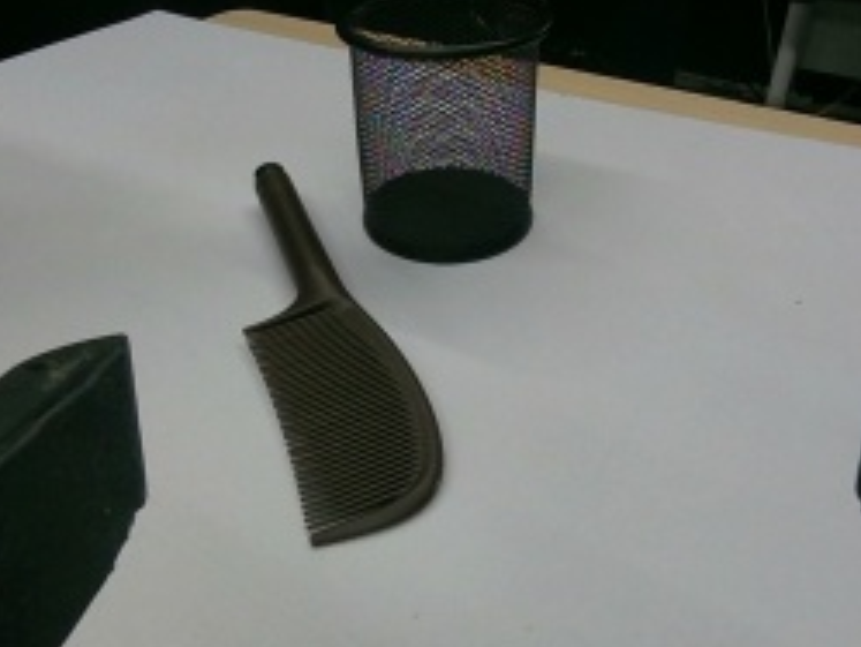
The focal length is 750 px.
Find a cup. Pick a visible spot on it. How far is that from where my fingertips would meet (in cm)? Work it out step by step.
Where the fingertips would meet: at (490, 357), depth ≈ 11.2 cm
Cup: at (475, 98), depth ≈ 29.5 cm
Forward = object depth - fingertip depth = 29.5 - 11.2 = 18.3 cm
Right of the fingertips ≈ 0.9 cm
Down from the fingertips ≈ -9.1 cm
Straight-line distance = sqrt(forward^2 + right^2 + down^2) = sqrt(18.3^2 + 0.9^2 + (-9.1)^2) = 20.5 cm
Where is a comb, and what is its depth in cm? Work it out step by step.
Position in the image: (357, 423)
Edges: (260, 366), (382, 328)
Span in the image = sqrt((382 - 260)^2 + (366 - 328)^2) = 128 px
Physical span ≈ 4.8 cm
Depth = focal length * physical span / span in the image = 750 * 4.8 / 128 = 28.1 cm
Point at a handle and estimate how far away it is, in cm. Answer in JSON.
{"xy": [316, 281], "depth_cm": 31.1}
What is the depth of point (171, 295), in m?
0.33
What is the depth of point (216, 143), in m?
0.45
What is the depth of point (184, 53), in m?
0.58
